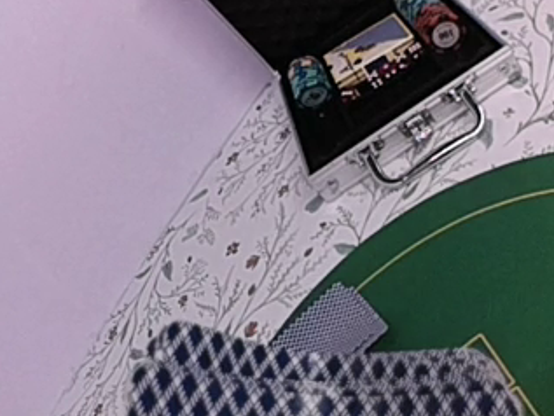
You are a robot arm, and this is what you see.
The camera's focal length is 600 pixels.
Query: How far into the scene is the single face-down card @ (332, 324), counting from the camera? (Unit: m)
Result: about 0.418 m
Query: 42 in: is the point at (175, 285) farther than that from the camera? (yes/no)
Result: no
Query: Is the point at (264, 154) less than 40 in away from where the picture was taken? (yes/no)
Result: yes
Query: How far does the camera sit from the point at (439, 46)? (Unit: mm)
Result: about 527 mm
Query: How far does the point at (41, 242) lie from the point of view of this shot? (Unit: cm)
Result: about 59.4 cm
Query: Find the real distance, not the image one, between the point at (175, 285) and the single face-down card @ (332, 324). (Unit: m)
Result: about 0.228 m
